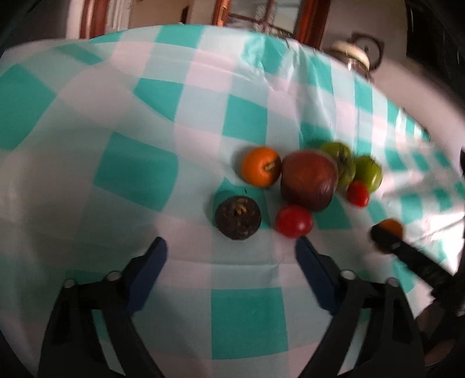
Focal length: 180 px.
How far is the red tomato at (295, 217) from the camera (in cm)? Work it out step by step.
Physical span ≈ 3.0 cm
Endpoints: (289, 238), (299, 206)
Span in pixels = √((299 − 289)² + (238 − 206)²) = 34 px
Depth = focal length × physical span / span in pixels = 180 × 3.0 / 34 = 15.9 cm
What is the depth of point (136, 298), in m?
0.063
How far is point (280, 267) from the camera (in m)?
0.140
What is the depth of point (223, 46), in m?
0.173
